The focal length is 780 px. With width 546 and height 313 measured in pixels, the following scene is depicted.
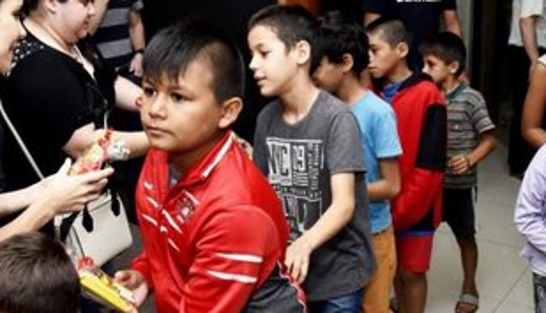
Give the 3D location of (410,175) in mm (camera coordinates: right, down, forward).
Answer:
(528, 75, 2975)

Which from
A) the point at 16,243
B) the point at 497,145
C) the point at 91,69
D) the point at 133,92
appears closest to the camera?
the point at 16,243

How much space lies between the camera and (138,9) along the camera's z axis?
448 centimetres

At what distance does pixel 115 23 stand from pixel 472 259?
7.47 ft

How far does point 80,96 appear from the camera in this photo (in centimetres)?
237

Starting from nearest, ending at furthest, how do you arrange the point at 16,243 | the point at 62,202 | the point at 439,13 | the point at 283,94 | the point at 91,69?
1. the point at 16,243
2. the point at 62,202
3. the point at 283,94
4. the point at 91,69
5. the point at 439,13

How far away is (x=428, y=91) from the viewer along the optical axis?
116 inches

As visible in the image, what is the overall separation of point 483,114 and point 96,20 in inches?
67.4

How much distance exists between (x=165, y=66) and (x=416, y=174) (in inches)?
63.1

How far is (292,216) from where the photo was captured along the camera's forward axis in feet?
7.72

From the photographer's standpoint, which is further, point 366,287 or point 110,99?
point 110,99

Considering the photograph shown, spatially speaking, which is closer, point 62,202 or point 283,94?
point 62,202

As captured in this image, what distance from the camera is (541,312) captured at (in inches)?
98.4

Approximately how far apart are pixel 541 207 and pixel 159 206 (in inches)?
52.9

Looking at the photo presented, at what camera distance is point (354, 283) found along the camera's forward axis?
228 centimetres

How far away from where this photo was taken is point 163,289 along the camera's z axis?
1691 millimetres

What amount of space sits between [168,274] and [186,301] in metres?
0.19

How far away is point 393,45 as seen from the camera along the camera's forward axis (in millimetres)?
3050

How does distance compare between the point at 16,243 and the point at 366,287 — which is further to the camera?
the point at 366,287

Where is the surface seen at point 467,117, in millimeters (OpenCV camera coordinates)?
(863, -172, 3458)

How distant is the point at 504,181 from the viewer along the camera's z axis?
5.30 m

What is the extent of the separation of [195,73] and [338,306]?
100 cm

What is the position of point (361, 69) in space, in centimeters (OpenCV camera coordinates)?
(30, -29, 264)
